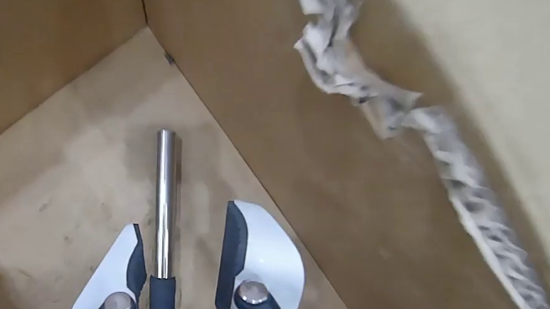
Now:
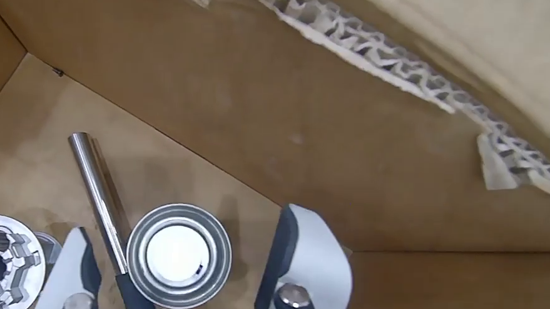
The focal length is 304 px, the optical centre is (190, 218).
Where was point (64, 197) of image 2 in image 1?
[130, 184]
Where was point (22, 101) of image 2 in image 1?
[125, 75]
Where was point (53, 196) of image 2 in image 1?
[121, 178]
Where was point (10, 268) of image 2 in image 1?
moved
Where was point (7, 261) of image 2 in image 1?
moved
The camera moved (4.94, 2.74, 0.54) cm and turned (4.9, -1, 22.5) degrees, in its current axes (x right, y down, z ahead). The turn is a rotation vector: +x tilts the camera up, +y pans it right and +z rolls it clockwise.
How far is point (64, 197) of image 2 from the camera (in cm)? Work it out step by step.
In image 1: (130, 184)
Lens distortion: small
Corrected for the turn = (130, 184) rotated by (-4.9, 1, -22.5) degrees = (132, 234)
Shift in x = 132 - 64 = 68 px
Pixels from centre = 132 - 190 = -58 px
Depth = (focal length * move right - pixels from centre * move ahead) / shift = (304 * 4.94 - (-58) * 0.54) / 68 = (1501.76 - (-31.32)) / 68 = 1533.08 / 68 = 22.5 cm
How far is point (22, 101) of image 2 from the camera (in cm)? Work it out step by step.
In image 1: (125, 75)
Lens distortion: small
Corrected for the turn = (125, 75) rotated by (-4.9, 1, -22.5) degrees = (89, 139)
Shift in x = 89 - 22 = 67 px
Pixels from centre = 89 - 190 = -101 px
Depth = (focal length * move right - pixels from centre * move ahead) / shift = (304 * 4.94 - (-101) * 0.54) / 67 = (1501.76 - (-54.54)) / 67 = 1556.3 / 67 = 23.2 cm
